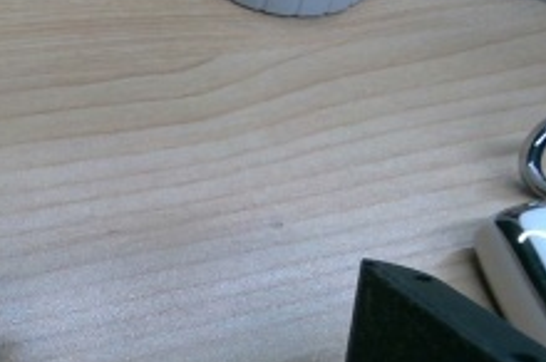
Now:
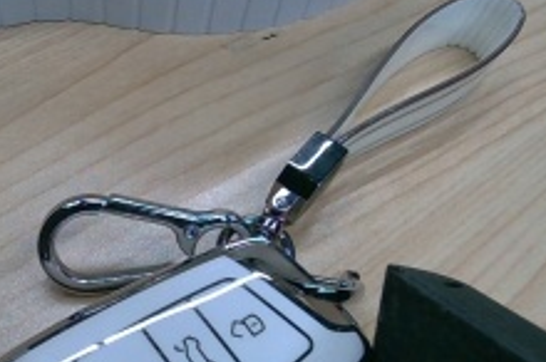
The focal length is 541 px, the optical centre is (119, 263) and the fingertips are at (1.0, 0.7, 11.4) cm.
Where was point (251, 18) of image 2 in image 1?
out of view
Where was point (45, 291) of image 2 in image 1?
[496, 186]
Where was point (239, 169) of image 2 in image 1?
out of view
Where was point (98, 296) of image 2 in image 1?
out of view
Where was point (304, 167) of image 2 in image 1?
out of view
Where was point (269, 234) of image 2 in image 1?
out of view
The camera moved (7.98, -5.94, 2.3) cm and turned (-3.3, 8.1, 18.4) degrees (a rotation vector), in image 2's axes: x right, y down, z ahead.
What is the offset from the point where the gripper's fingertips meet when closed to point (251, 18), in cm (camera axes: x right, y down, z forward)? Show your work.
Same point in image 1: out of view, so can't triangulate
Estimated depth ≈ 15.5 cm
Right of the camera = (x − centre x) × depth ÷ focal length = (251 − 119) × 15.5 ÷ 541 = 3.8 cm
Down from the camera = (y − centre y) × depth ÷ focal length = (18 − 263) × 15.5 ÷ 541 = -7.0 cm
Offset = (right, down, depth) − fingertips = (3.8, -7.0, 15.5) − (1.0, 0.7, 11.4) = (2.8, -7.7, 4.1) cm
Between the fingers? no
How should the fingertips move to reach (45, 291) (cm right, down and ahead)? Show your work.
Same point in image 1: (496, 186)
Lens distortion: small
Corrected for the turn = (496, 186) rotated by (3.3, -8.1, -18.4) degrees = (354, 65)
Parallax in x = 354 − 45 = 309 px
Pixels from centre = 354 − 119 = 235 px
Depth = (focal length × move right − pixels from centre × move ahead) ÷ parallax = (541 × 7.98 − 235 × 2.3) ÷ 309 = (4317.18 − 540.5) ÷ 309 = 3776.68 ÷ 309 = 12.2 cm
Right of the camera = (x − centre x) × depth ÷ focal length = (45 − 119) × 12.2 ÷ 541 = -1.7 cm
Down from the camera = (y − centre y) × depth ÷ focal length = (291 − 263) × 12.2 ÷ 541 = 0.6 cm
Offset = (right, down, depth) − fingertips = (-1.7, 0.6, 12.2) − (1.0, 0.7, 11.4) = (-2.7, -0.1, 0.8) cm
Between the fingers? maybe
